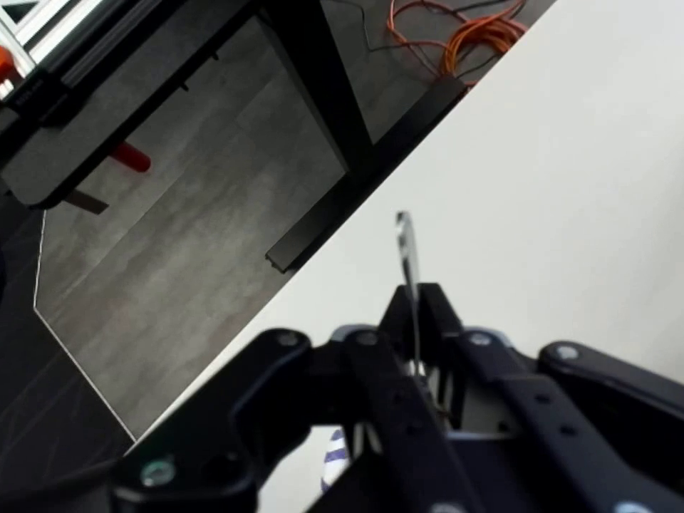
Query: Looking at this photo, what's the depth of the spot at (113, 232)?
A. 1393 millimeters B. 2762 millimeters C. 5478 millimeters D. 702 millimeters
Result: A
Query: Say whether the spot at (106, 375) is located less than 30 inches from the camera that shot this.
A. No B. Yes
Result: A
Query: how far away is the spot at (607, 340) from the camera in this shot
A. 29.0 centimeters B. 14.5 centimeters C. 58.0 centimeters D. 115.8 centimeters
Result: A
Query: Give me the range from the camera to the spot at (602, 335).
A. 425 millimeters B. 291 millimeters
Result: B
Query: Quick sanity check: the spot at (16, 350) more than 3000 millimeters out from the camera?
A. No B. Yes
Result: A
